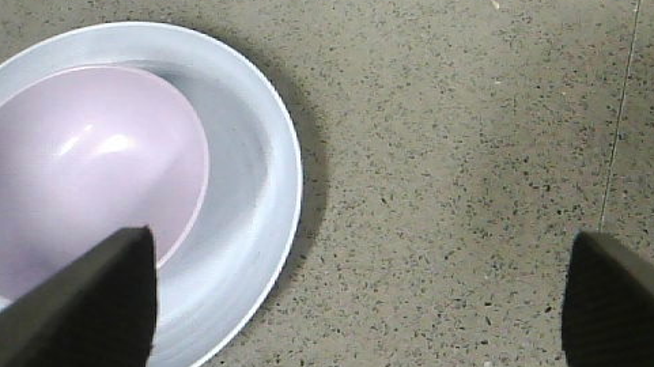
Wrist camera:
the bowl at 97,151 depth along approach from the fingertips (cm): 27.4
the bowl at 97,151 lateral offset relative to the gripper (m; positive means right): -0.163
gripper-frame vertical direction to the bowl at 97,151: down
